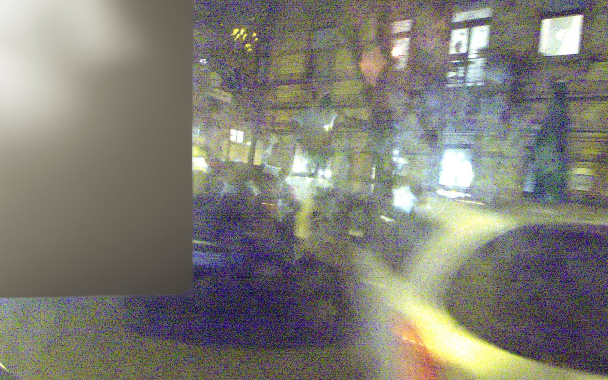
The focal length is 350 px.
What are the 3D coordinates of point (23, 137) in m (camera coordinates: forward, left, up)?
(29.08, 22.68, 4.10)

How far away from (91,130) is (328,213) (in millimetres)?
30690

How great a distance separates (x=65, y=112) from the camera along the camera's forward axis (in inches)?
1202

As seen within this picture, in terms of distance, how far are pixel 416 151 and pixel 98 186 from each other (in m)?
9.32

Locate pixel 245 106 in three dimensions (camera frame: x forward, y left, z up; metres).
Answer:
(10.24, 1.70, 2.33)

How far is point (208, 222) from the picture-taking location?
3.20 m

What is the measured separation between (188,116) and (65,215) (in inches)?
261

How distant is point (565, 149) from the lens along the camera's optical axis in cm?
746

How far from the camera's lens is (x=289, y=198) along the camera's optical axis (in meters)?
3.36

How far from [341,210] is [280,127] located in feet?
23.1

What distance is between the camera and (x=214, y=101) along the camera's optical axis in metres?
10.7

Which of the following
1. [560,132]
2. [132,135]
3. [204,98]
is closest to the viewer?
[560,132]

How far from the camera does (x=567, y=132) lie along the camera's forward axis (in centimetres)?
750

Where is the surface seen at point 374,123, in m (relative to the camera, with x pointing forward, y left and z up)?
(8.82, -1.81, 1.62)

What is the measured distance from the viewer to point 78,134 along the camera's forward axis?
29.6m

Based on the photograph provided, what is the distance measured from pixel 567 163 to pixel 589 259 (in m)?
7.89

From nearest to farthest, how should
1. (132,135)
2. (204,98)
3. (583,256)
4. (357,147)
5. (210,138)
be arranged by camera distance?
1. (583,256)
2. (204,98)
3. (210,138)
4. (357,147)
5. (132,135)

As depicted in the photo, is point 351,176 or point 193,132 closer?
point 193,132

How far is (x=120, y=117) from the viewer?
107 ft

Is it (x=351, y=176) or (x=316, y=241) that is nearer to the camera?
(x=316, y=241)

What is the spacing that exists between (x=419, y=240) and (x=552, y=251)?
846 millimetres

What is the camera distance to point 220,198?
126 inches
